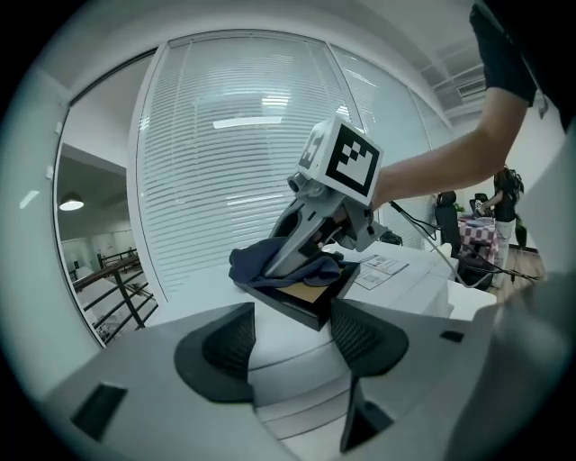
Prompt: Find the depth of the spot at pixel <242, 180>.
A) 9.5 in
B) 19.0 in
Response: B) 19.0 in

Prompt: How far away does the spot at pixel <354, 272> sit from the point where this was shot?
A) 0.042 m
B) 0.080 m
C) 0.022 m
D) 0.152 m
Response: D) 0.152 m

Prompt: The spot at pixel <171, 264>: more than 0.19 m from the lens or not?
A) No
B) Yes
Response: B) Yes

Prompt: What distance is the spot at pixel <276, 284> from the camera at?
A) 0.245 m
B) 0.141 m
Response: B) 0.141 m

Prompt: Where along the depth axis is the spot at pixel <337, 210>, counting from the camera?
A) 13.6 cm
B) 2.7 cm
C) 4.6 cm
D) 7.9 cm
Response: A) 13.6 cm

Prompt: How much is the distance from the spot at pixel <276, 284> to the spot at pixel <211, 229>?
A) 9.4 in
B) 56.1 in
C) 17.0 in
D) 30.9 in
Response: C) 17.0 in

